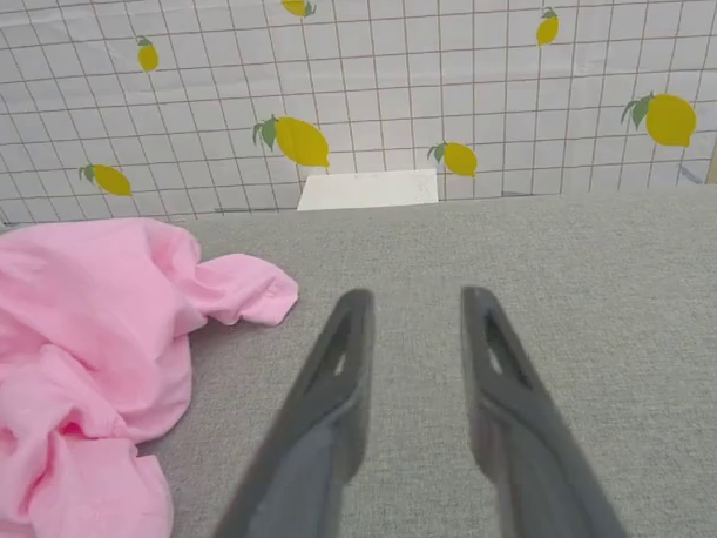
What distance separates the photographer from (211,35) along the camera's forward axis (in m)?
0.845

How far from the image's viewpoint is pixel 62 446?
21.5cm

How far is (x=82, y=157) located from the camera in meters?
0.984

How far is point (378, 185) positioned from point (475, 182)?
0.552 ft

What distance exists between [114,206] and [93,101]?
19.0 cm

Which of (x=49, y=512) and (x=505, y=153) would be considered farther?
(x=505, y=153)

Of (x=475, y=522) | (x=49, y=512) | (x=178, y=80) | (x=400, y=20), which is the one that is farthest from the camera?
(x=178, y=80)

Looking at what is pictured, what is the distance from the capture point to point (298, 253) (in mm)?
405

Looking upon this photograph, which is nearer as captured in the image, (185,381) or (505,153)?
(185,381)

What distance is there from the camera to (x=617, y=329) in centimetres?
29.6

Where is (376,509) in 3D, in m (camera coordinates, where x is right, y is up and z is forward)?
(0.007, -0.099, 0.236)

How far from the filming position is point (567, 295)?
0.326m

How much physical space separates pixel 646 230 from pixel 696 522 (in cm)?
21.2

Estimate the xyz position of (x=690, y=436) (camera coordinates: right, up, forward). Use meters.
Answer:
(0.145, -0.073, 0.240)

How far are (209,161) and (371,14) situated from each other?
36.0 cm

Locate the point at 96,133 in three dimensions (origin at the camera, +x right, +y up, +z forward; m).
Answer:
(-0.427, 0.223, 0.954)

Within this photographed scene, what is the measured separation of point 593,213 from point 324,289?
0.201m

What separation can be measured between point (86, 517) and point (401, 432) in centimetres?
13.0

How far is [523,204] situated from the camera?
1.406 feet

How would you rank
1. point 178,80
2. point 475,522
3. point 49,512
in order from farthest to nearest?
point 178,80 → point 475,522 → point 49,512

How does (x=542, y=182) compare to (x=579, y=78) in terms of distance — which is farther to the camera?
(x=542, y=182)

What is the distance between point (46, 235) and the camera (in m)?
0.278

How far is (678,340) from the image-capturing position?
0.285m
